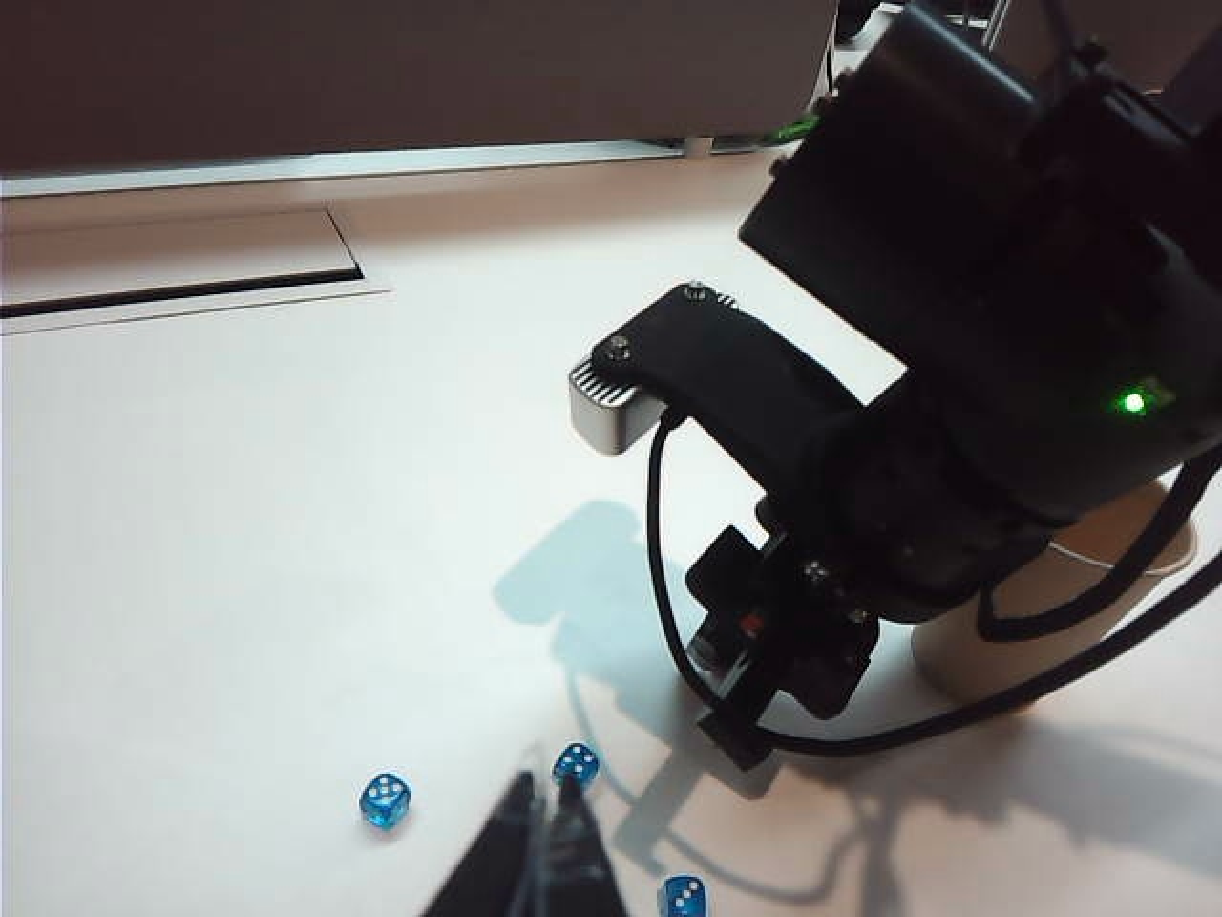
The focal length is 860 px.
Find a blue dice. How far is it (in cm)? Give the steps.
Location: (382, 801)
Endpoints: (367, 782), (404, 818)
Size in the image = √((404 - 367)² + (818 - 782)²) = 52 px
Physical size ≈ 1.6 cm
Depth = focal length × physical size / size in the image = 860 × 1.6 / 52 = 26.5 cm
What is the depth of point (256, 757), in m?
0.284
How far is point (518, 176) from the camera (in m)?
0.660
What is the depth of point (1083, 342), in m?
0.169
